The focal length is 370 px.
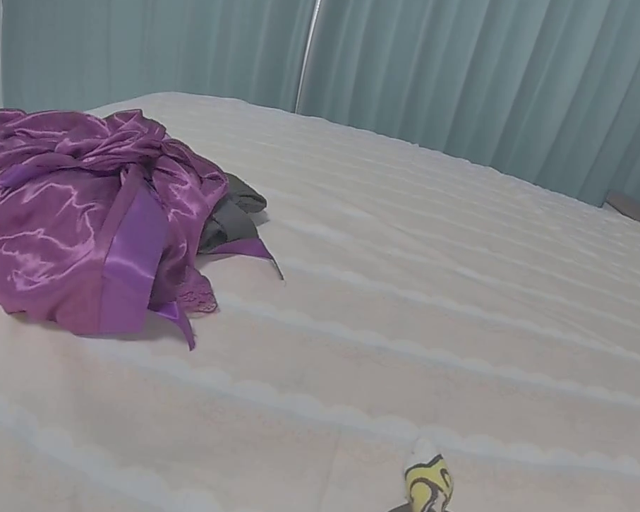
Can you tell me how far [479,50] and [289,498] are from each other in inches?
54.36

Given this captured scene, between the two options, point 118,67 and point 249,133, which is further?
point 118,67

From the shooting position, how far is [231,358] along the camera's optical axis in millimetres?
235

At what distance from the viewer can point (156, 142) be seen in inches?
12.63

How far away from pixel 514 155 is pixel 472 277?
3.578ft

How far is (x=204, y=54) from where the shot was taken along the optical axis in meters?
1.344

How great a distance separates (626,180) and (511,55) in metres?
0.719

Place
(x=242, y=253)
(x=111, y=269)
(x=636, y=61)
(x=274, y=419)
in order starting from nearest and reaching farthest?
(x=274, y=419) → (x=111, y=269) → (x=242, y=253) → (x=636, y=61)

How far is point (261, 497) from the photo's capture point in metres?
0.155

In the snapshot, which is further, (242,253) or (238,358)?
(242,253)

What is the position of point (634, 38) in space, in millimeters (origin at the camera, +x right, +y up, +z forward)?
(1037, 856, 922)

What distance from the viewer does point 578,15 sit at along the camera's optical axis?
3.158 ft

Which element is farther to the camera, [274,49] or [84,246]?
[274,49]

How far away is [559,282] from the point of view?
404 mm

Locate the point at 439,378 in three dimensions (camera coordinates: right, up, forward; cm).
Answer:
(8.1, -8.4, 23.5)

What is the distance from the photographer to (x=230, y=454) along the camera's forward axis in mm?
174

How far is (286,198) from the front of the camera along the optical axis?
0.484 m

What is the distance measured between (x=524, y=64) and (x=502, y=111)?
0.605 feet

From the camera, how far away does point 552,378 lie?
9.57 inches

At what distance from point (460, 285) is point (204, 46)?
1403 millimetres

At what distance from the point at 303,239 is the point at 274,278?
80 mm

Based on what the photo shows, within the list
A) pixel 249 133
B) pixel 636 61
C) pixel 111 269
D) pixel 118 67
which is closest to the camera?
pixel 111 269

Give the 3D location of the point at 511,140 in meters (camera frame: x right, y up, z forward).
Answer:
(0.672, 0.448, 1.212)
